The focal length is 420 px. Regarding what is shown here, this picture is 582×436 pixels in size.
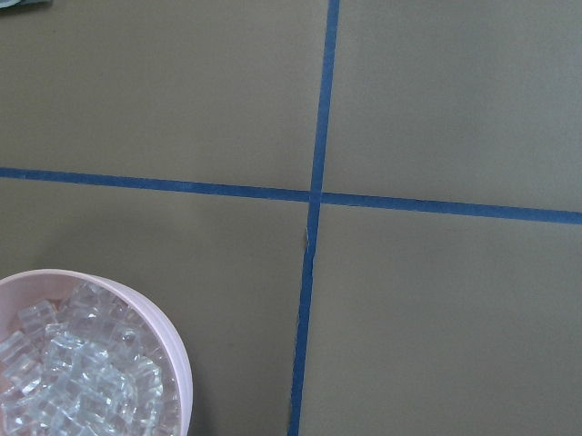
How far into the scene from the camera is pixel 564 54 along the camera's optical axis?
35.4 centimetres

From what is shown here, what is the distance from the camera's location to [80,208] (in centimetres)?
40.7

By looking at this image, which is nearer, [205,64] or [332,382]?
[332,382]

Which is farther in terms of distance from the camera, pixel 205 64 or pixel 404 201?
pixel 205 64

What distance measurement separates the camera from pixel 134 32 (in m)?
0.409

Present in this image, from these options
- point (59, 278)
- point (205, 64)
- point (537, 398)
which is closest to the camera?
point (59, 278)

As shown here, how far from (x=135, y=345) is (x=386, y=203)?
0.785ft

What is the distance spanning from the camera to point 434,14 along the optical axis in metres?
0.371

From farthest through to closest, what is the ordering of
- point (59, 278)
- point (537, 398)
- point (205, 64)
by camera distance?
point (205, 64), point (537, 398), point (59, 278)

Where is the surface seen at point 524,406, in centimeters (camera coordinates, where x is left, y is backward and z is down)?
(-19.1, -34.5, 15.7)

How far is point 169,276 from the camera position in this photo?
0.391m

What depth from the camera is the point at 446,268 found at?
1.178 ft

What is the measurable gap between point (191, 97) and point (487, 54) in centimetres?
26.8

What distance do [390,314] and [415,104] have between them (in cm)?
18.5

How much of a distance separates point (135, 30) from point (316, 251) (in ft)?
0.908

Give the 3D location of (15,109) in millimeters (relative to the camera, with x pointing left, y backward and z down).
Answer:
(278, -422, -108)

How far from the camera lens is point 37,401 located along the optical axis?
13.37 inches

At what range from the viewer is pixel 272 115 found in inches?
15.20

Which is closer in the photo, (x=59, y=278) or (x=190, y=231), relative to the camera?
(x=59, y=278)

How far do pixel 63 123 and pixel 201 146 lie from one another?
0.145 meters

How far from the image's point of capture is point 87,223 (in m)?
0.405

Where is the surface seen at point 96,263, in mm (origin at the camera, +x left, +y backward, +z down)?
(187, -402, 45)

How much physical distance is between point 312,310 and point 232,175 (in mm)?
142
